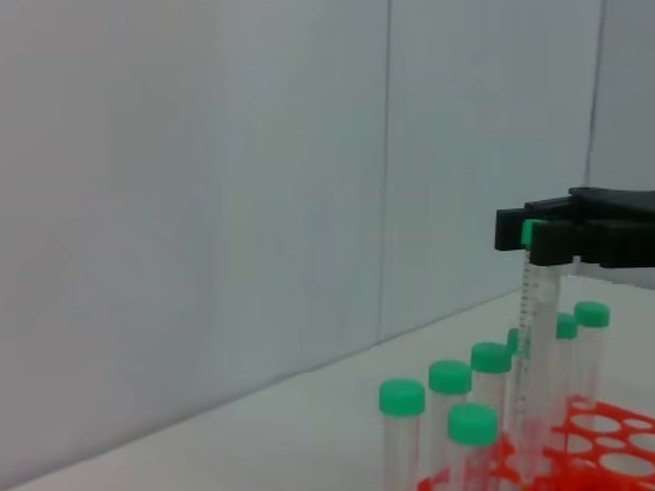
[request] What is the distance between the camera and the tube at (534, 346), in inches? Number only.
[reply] 16.9
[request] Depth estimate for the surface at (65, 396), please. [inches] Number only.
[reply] 20.8
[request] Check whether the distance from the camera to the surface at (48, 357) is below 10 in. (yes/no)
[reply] No.
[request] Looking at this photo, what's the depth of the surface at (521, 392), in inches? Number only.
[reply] 17.2
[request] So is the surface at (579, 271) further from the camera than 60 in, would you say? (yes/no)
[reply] No.
